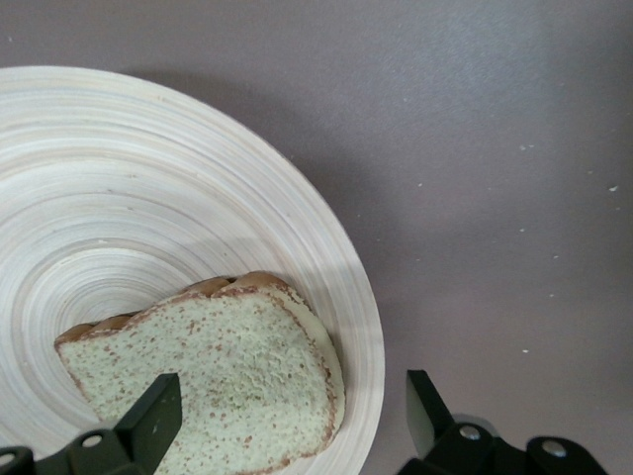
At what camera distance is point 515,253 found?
222 mm

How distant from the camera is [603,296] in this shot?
0.229 m

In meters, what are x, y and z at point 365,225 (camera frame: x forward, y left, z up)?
(0.219, -0.027, 0.008)

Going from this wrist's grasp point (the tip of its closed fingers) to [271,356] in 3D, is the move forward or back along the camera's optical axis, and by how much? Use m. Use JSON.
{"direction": "forward", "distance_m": 0.026}

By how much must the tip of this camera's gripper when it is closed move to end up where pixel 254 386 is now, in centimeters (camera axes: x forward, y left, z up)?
(3.0, 2.2, -1.5)

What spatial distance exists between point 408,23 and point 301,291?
0.478 feet

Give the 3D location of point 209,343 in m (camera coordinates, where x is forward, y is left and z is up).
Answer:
(0.191, 0.055, -0.052)

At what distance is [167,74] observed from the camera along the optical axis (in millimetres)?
199

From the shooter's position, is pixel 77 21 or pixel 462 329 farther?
pixel 462 329

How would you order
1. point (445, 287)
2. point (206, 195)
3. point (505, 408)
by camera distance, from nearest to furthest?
point (206, 195), point (445, 287), point (505, 408)

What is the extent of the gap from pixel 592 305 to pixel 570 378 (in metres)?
0.051

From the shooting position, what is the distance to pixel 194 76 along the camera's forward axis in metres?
0.200

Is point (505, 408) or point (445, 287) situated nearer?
point (445, 287)

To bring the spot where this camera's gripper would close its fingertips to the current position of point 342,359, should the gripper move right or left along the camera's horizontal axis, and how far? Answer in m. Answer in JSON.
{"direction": "right", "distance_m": 0.023}

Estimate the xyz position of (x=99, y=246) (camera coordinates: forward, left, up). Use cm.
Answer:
(20.8, 12.0, -0.4)

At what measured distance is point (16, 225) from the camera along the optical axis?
200 millimetres

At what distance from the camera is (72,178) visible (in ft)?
0.615

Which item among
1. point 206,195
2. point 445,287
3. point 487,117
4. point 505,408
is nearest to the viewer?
point 206,195

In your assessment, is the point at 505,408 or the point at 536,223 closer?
the point at 536,223

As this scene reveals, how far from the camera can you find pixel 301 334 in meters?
0.183

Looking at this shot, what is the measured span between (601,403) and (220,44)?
318 mm

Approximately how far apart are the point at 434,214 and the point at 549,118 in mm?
78

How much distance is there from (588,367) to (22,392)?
1.172 feet

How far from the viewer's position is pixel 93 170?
0.185 meters

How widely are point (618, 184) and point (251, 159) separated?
0.663ft

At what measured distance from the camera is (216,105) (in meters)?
0.204

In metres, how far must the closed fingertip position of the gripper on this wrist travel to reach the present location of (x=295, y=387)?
0.031
